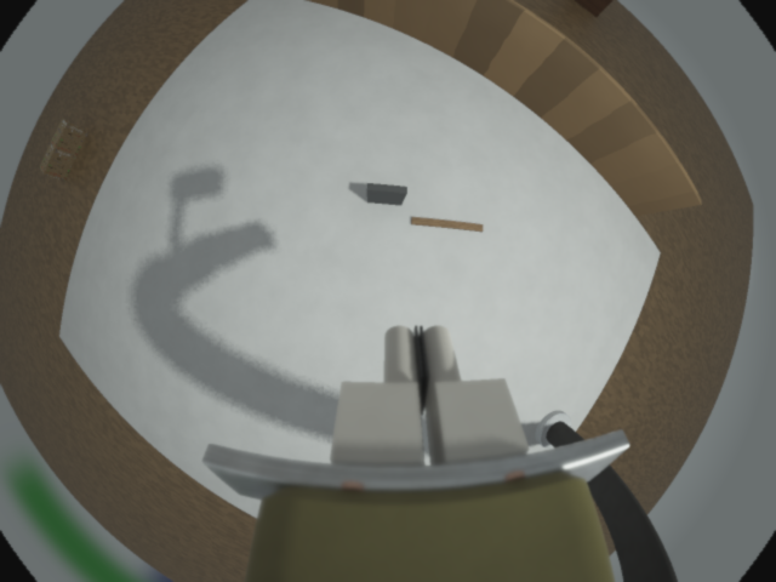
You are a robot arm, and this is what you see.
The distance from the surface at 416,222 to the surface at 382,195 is 3 inches.
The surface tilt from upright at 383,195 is 2°.
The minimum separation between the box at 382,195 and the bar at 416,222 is 1 inch.
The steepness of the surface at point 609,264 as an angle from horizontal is 0°.
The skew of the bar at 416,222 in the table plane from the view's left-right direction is 3°.
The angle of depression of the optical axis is 85°.
